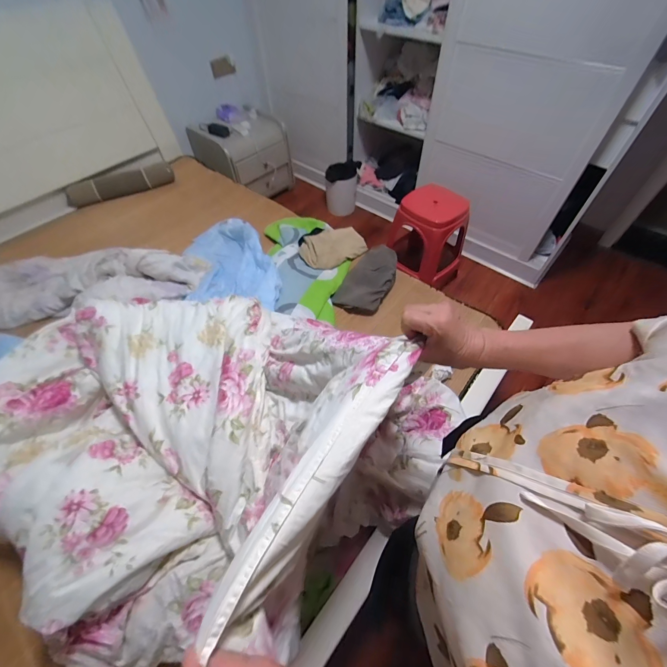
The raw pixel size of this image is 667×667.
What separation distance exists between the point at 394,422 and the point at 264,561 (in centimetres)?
63.1

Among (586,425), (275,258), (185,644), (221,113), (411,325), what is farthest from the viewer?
(221,113)

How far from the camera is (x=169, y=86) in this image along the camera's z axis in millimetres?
1931

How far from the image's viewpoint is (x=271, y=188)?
6.775 feet

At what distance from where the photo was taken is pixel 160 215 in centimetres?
159.4

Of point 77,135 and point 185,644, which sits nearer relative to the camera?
point 185,644

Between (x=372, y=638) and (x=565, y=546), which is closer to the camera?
(x=565, y=546)

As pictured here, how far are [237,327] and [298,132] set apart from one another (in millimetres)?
1716

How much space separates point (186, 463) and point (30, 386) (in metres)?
0.459

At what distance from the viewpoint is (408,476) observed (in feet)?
2.153

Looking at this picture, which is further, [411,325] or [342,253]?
[342,253]

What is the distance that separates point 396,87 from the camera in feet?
5.924

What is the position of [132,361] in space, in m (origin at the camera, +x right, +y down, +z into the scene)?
(-0.493, 0.069, 0.784)

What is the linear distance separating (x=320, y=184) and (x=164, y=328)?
1.877m

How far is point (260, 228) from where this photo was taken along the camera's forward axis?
4.861 ft

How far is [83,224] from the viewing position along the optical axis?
1512 mm

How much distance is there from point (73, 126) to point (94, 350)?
4.486 feet

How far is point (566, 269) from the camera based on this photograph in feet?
6.188

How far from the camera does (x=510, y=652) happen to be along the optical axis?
0.202m

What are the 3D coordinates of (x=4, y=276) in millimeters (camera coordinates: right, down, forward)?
(-1258, -217, 1224)

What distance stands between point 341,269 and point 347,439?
0.990m

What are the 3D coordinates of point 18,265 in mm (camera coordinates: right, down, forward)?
(-1242, -269, 1260)

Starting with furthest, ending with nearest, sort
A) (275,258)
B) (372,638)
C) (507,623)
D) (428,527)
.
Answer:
(275,258) > (372,638) > (428,527) > (507,623)
